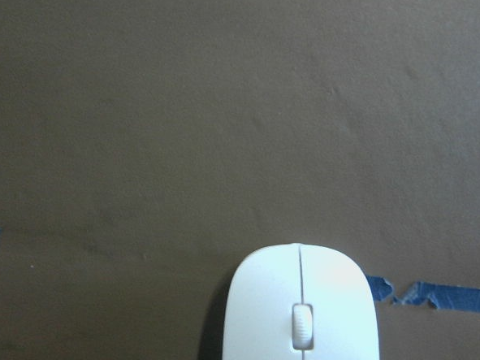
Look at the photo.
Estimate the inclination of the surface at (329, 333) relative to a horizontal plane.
13 degrees
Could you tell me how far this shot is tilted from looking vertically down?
1 degree
